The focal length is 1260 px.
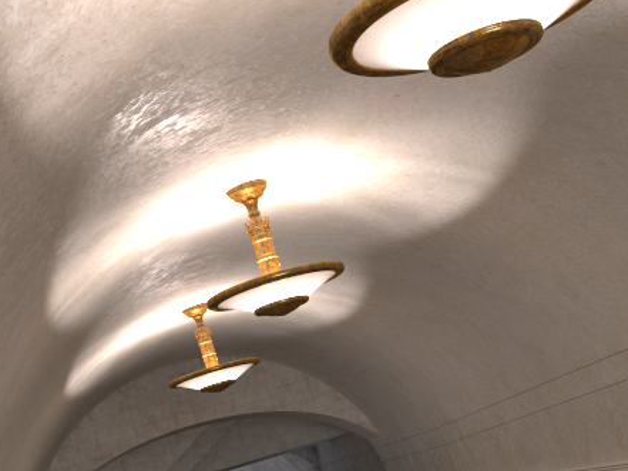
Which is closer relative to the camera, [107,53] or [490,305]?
[107,53]

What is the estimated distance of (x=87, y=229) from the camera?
757 centimetres

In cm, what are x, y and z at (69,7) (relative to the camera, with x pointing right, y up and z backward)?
(-82, 76, -438)

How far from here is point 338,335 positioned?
1536cm

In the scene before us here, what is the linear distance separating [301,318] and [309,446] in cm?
823

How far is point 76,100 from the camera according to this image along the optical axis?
17.4ft

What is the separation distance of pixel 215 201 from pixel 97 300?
1582mm

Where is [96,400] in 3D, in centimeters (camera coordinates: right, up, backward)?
(-296, -225, -1716)

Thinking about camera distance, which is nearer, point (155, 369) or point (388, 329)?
point (388, 329)

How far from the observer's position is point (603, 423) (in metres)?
11.0

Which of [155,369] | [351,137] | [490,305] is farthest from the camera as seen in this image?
[155,369]

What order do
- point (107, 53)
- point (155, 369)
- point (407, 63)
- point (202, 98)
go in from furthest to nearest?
point (155, 369)
point (202, 98)
point (107, 53)
point (407, 63)

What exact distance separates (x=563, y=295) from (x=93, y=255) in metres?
3.94

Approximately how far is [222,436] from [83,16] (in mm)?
16517

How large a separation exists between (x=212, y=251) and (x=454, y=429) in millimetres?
5365

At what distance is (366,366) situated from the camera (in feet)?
53.1

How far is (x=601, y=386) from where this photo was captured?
1073cm

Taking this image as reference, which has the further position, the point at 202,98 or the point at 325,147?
the point at 325,147

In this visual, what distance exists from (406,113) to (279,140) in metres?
0.83

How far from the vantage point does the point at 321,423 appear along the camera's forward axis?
20875 mm

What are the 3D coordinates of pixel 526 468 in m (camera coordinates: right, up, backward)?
(2.28, -2.50, -13.31)

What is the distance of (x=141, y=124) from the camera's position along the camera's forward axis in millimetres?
6416

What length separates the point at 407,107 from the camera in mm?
7838
